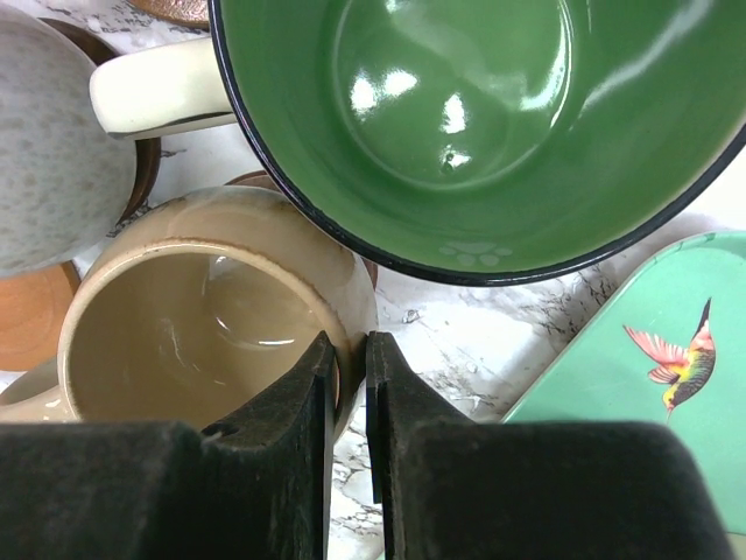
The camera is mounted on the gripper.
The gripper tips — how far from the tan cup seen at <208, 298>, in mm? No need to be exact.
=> About 78 mm.
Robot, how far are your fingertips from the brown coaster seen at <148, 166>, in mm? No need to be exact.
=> Around 129 mm, I'd say.
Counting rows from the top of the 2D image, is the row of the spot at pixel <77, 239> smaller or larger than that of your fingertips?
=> The row number is smaller for the spot at pixel <77, 239>.
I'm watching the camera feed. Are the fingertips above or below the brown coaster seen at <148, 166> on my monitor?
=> The fingertips appear below the brown coaster seen at <148, 166> in the image.
